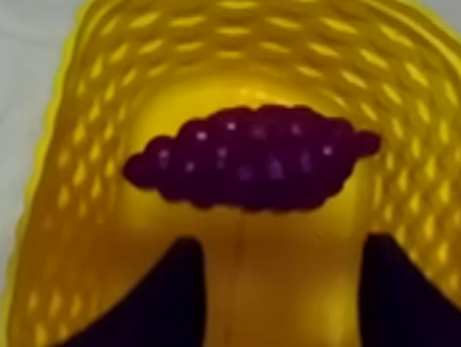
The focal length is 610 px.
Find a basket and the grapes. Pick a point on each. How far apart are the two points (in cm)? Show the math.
Basket: pixel (95, 137), depth ≈ 25.5 cm
Grapes: pixel (254, 158), depth ≈ 27.2 cm
Offset across the image ≈ 7.1 cm
Depth offset = 27.2 − 25.5 = 1.7 cm
Total distance = √(offset across the image² + depth offset²) = √(7.1² + 1.7²) = 7.3 cm
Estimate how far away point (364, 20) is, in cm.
28.1
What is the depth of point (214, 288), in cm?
29.8
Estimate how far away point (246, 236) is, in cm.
31.1
